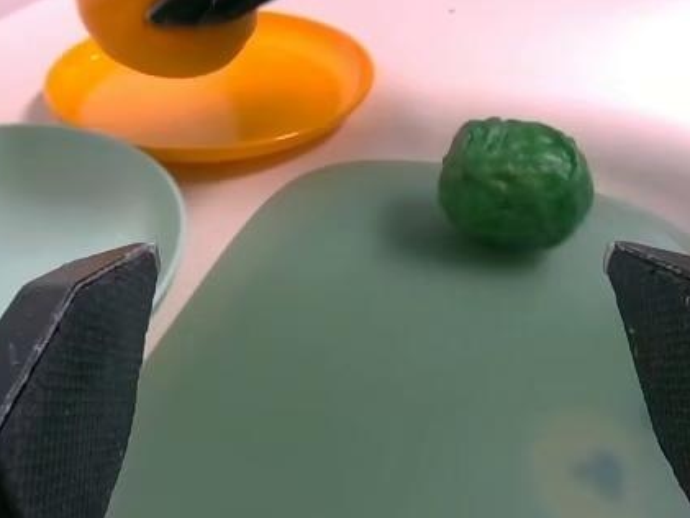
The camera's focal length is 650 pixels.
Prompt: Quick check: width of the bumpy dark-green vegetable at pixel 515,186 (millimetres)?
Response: About 65 mm

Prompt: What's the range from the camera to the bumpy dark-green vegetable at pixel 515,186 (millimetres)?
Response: About 254 mm

